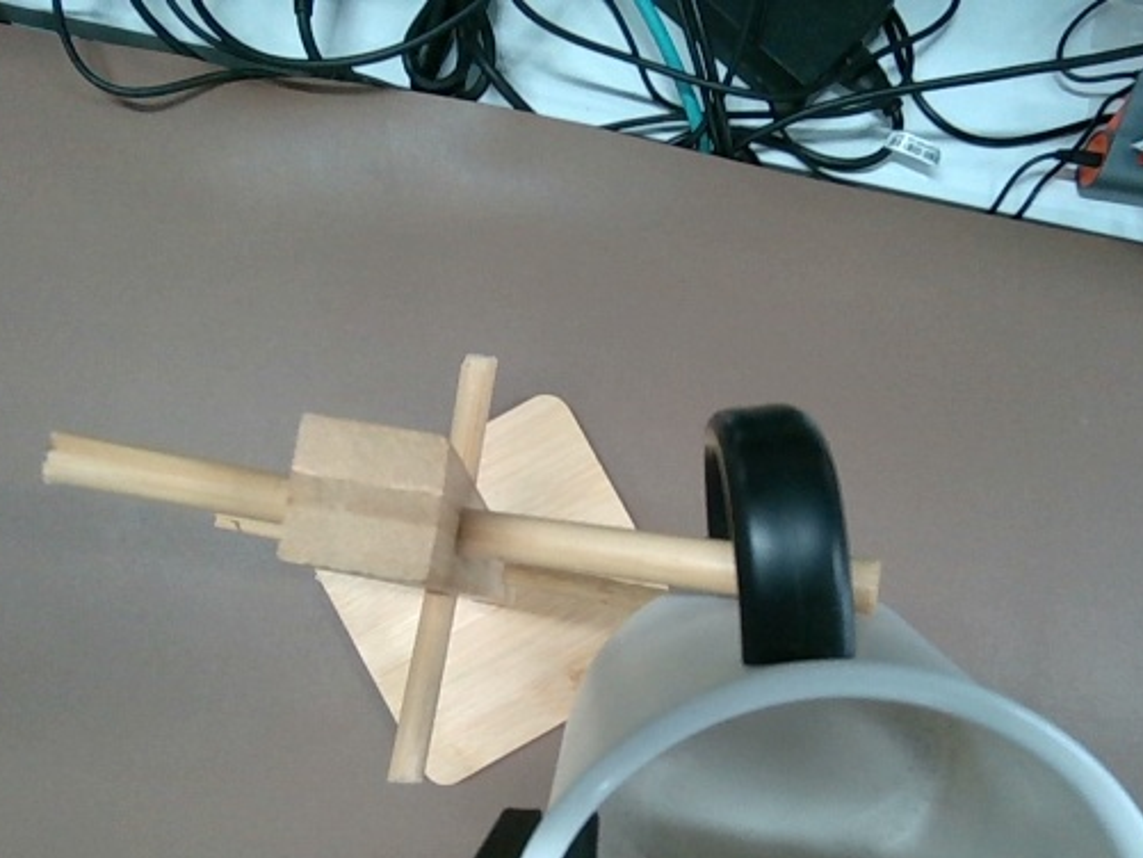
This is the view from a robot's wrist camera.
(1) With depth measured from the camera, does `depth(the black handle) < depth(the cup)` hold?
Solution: Yes
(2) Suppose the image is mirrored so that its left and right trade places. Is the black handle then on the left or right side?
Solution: Left
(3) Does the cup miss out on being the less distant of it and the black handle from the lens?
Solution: Yes
